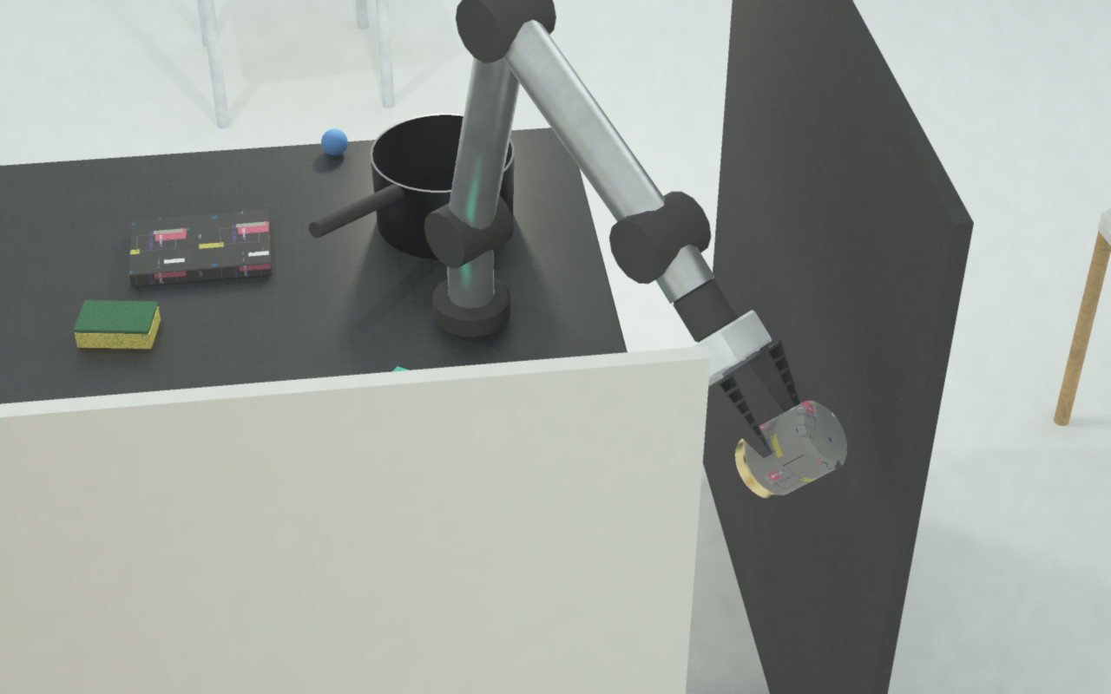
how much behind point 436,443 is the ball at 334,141 0.81 m.
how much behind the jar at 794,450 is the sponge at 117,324 0.36 m.
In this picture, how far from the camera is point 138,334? 2.32 m.
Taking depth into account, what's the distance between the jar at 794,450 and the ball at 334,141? 1.01 m.
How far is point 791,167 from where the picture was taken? 2.39 m.
